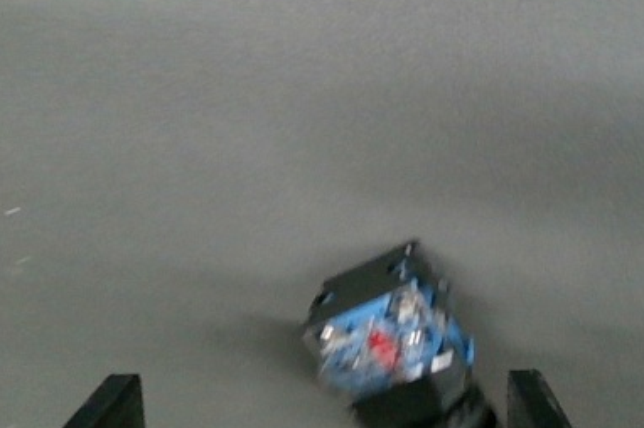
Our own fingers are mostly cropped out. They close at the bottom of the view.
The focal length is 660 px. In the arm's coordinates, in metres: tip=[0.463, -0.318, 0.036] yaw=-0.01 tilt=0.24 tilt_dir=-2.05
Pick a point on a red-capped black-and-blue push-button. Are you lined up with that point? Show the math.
Red-capped black-and-blue push-button: pixel (407, 386)
Where the gripper would land: (332, 401)
Gap right in the picture ~ 0.020 m
Gap up in the picture ~ 0.006 m
Picture right, in the arm's axes = (cos(yaw), sin(yaw)) = (cos(-0.01), sin(-0.01)) = (1.000, -0.010)
Picture up, in the arm's axes = (-sin(yaw), cos(yaw)) = (0.010, 1.000)
Move = gap right * picture right + gap up * picture up = 0.020 * (1.000, -0.010) + 0.006 * (0.010, 1.000) = (0.020, 0.006) m
New position = tip + move = (0.463, -0.318) + (0.020, 0.006) = (0.483, -0.312) m
Length of the move = sqrt(0.020**2 + 0.006**2) = 0.021 m
Lined up (within 0.02 m)? 0.021 >= 0.02, so no
